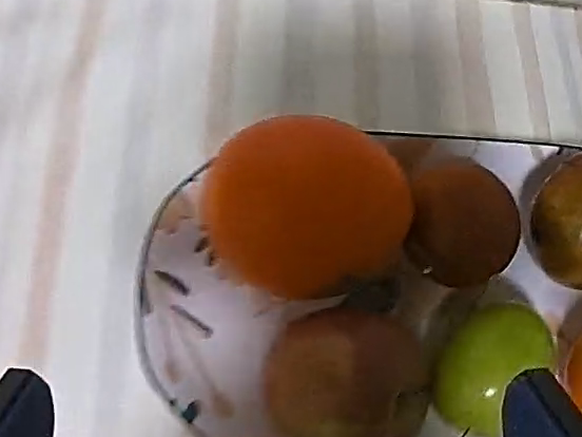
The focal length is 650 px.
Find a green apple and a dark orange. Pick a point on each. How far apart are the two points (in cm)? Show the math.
Green apple: at (507, 339), depth ≈ 24.4 cm
Dark orange: at (302, 201), depth ≈ 24.2 cm
Offset across the image ≈ 10.1 cm
Depth offset = 24.4 − 24.2 = 0.2 cm
Straight-line distance = √(offset across the image² + depth offset²) = √(10.1² + 0.2²) = 10.1 cm
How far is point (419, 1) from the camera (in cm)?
37.2
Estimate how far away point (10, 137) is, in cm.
33.6
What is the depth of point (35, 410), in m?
0.105
